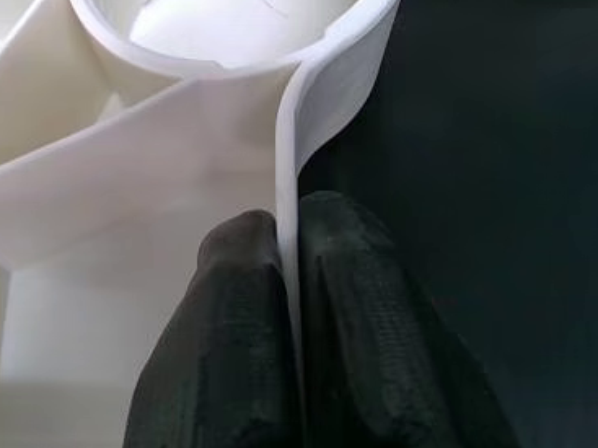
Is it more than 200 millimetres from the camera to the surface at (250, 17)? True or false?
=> false
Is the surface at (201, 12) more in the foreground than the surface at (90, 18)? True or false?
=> false
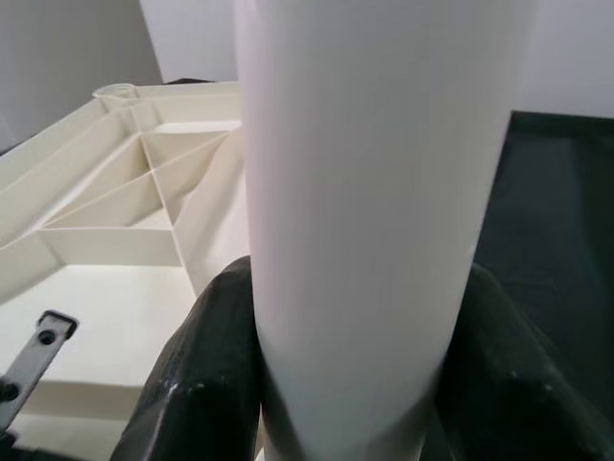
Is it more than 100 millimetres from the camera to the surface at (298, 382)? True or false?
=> false
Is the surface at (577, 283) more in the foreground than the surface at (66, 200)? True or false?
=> true
